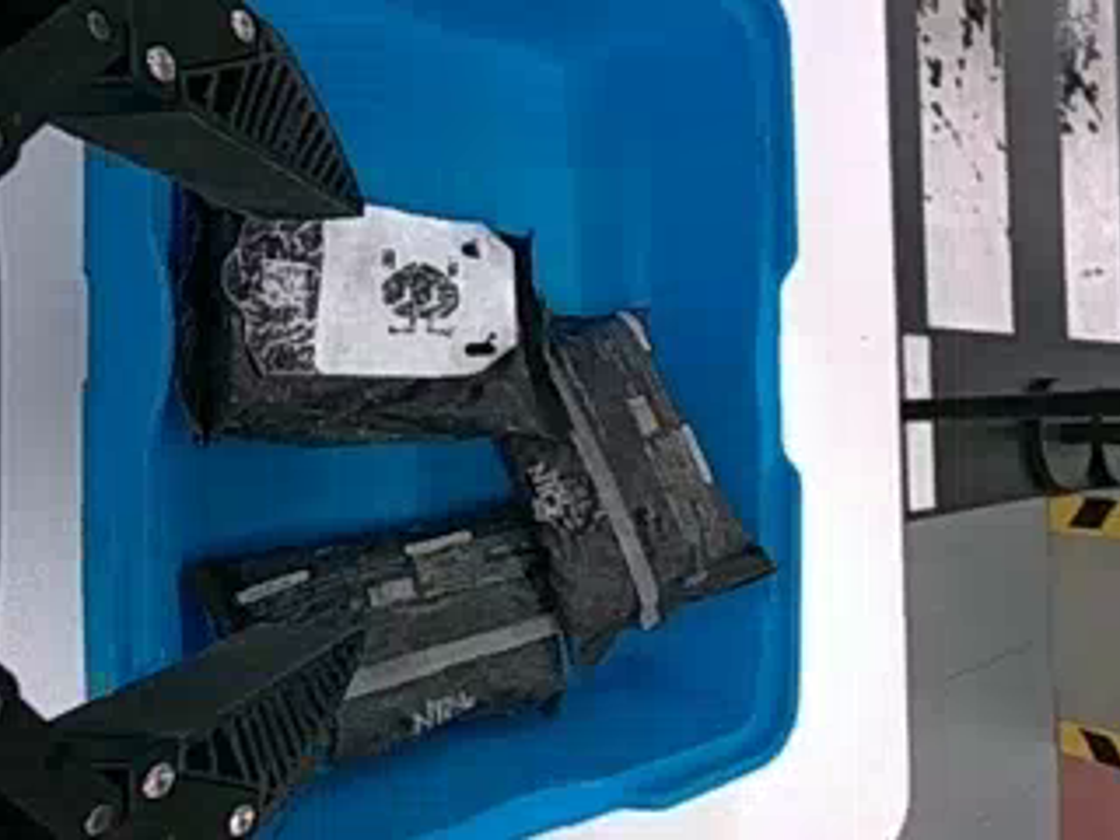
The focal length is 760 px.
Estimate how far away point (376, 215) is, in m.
0.248
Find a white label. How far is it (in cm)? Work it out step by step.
Pixel: (418, 309)
Endpoints: (320, 292), (512, 292)
Size in pixels = 512 − 320 = 192 px
True size ≈ 6.3 cm
Depth = focal length × true size ÷ size in pixels = 760 × 6.3 ÷ 192 = 24.9 cm
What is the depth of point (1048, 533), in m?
2.086
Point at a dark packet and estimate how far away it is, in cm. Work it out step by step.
Pixel: (358, 323)
Endpoints: (356, 441), (375, 207)
Size in pixels = √((375 − 356)² + (441 − 207)²) = 235 px
True size ≈ 7.7 cm
Depth = focal length × true size ÷ size in pixels = 760 × 7.7 ÷ 235 = 24.9 cm
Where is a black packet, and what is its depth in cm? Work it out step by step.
Pixel: (652, 547)
Endpoints: (550, 367), (672, 607)
Size in pixels = √((672 − 550)² + (607 − 367)²) = 269 px
True size ≈ 10.4 cm
Depth = focal length × true size ÷ size in pixels = 760 × 10.4 ÷ 269 = 29.4 cm
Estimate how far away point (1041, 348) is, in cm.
212.0
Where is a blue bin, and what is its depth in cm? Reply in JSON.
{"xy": [579, 120], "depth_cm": 33.6}
